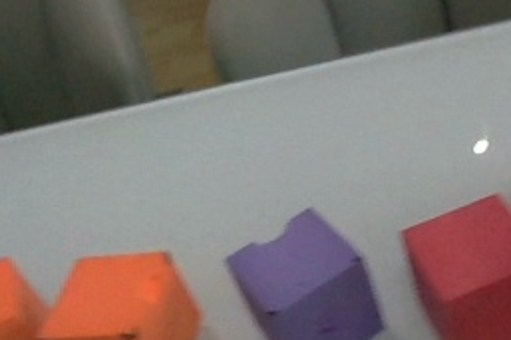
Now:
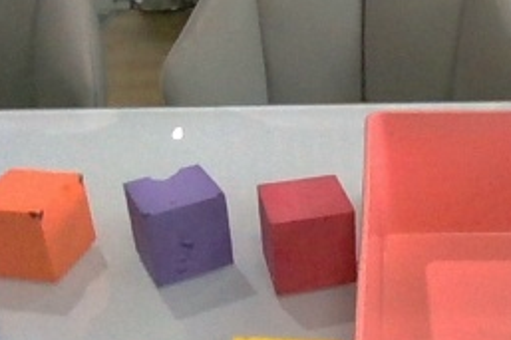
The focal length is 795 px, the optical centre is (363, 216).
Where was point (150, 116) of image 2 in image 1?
[211, 103]
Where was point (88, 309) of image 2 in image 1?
out of view
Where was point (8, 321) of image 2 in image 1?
out of view
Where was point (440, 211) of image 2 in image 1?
out of view
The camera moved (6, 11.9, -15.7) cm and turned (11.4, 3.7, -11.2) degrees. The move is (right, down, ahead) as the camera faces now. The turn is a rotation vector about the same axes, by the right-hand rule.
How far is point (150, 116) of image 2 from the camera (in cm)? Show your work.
Same point in image 1: (211, 103)
Lens distortion: small
Without the rotation = (211, 103) rotated by (-11.4, -3.7, 11.2) degrees = (169, 228)
Parallax in y = 228 − 116 = 112 px
Pixels from centre = 228 − 216 = 12 px
Depth = (focal length × move down − pixels from centre × move ahead) / parallax = (795 × 11.9 − 12 × (-15.7)) / 112 = (9460.5 − (-188.4)) / 112 = 9648.9 / 112 = 86.2 cm
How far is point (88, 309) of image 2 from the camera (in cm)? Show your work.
Same point in image 1: out of view, so can't triangulate
Depth by eye ≈ 56.1 cm
